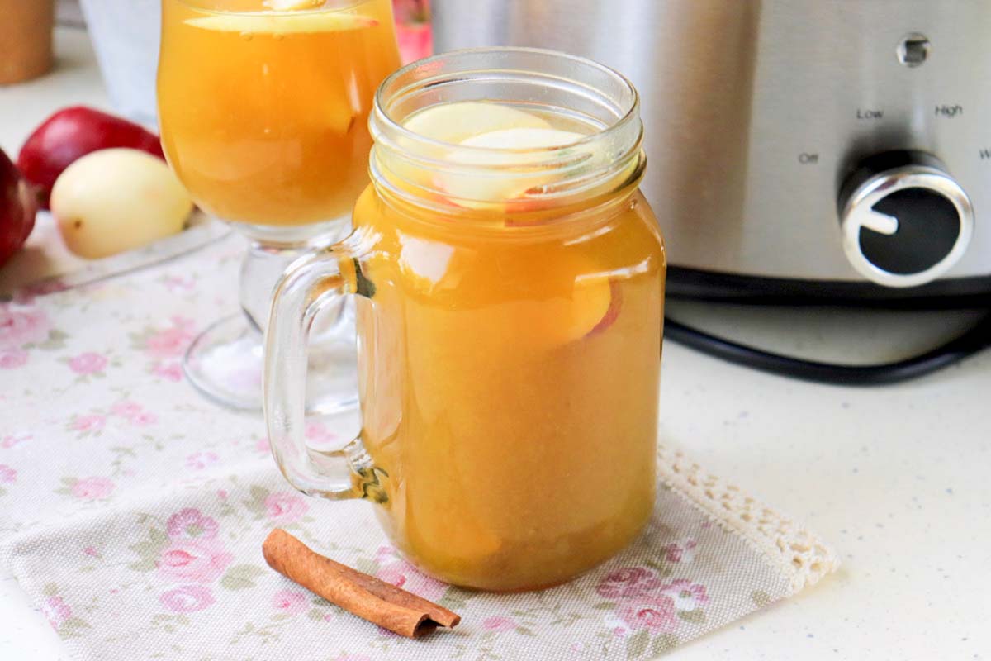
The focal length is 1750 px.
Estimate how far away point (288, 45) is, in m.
0.505
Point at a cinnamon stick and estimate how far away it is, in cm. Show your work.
Pixel: (355, 587)
Opposite edges: (262, 546), (454, 625)
Size in the image = √((454 - 262)² + (625 - 546)²) = 208 px
Physical size ≈ 5.5 cm
Depth = focal length × physical size / size in the image = 1750 × 5.5 / 208 = 46.3 cm
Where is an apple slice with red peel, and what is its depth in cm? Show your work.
Pixel: (282, 21)
Opposite edges: (185, 21), (377, 21)
Size in the image = 377 - 185 = 192 px
Physical size ≈ 5.5 cm
Depth = focal length × physical size / size in the image = 1750 × 5.5 / 192 = 50.1 cm
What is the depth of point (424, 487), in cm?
45.6
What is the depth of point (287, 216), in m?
0.539
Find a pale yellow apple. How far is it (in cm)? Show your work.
Pixel: (118, 202)
Opposite edges: (51, 210), (188, 193)
Size in the image = √((188 - 51)² + (210 - 193)²) = 138 px
Physical size ≈ 5.1 cm
Depth = focal length × physical size / size in the image = 1750 × 5.1 / 138 = 64.7 cm
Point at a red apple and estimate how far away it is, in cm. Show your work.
Pixel: (76, 144)
Opposite edges: (16, 162), (144, 128)
Size in the image = √((144 - 16)² + (162 - 128)²) = 132 px
Physical size ≈ 5.1 cm
Depth = focal length × physical size / size in the image = 1750 × 5.1 / 132 = 67.6 cm
